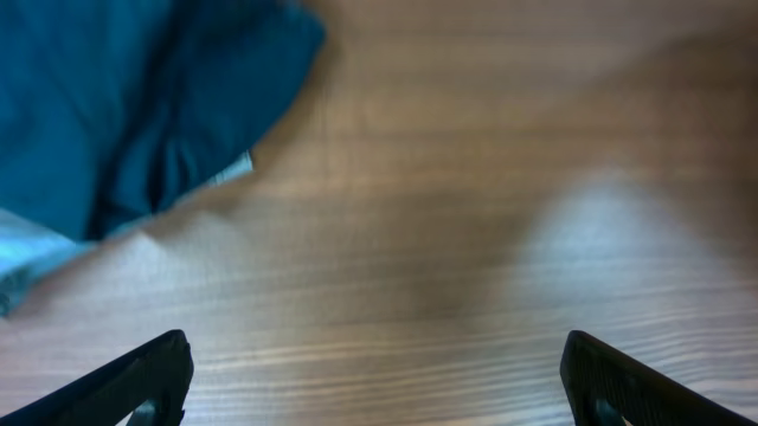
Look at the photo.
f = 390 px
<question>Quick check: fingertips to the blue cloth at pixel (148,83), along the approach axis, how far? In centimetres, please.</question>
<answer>approximately 17.9 centimetres</answer>
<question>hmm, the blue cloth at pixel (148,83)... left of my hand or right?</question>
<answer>left</answer>
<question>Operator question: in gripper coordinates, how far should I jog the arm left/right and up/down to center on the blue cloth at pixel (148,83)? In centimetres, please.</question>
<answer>14.4 centimetres to the left and 4.1 centimetres up</answer>
